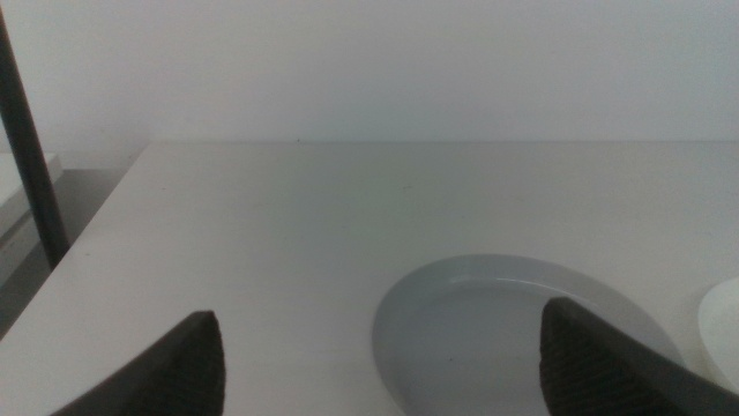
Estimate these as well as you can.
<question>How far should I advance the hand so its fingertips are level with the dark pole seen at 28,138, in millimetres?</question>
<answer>The along-axis distance from the fingertips to the dark pole seen at 28,138 works out to 268 mm.</answer>
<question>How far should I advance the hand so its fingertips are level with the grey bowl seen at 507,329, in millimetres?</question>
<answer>The along-axis distance from the fingertips to the grey bowl seen at 507,329 works out to 196 mm.</answer>
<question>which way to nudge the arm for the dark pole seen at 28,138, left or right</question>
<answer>With the gripper as reference, the dark pole seen at 28,138 sits to the left.</answer>
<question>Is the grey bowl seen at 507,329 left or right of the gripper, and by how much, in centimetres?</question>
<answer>The side-to-side move that centers the gripper on the grey bowl seen at 507,329 is 8.8 cm to the right.</answer>
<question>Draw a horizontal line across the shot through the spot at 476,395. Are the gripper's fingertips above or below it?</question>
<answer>In the shot, the gripper's fingertips are above the spot at 476,395.</answer>
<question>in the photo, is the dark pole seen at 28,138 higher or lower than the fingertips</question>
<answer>The dark pole seen at 28,138 is higher in the photo.</answer>
